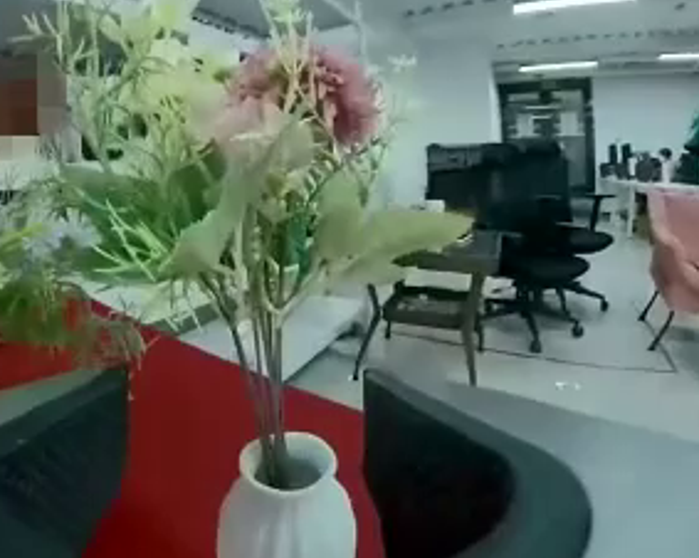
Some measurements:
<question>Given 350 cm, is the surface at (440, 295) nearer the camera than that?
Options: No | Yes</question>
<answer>Yes</answer>
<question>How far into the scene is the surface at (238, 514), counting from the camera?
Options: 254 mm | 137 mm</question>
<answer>137 mm</answer>
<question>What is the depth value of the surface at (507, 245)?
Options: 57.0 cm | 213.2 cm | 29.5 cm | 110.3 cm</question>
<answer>213.2 cm</answer>
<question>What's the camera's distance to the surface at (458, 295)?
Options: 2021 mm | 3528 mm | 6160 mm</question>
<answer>2021 mm</answer>
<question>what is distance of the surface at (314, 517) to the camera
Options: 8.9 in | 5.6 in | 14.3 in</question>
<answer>5.6 in</answer>
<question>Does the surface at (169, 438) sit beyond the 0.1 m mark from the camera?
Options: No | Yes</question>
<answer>Yes</answer>
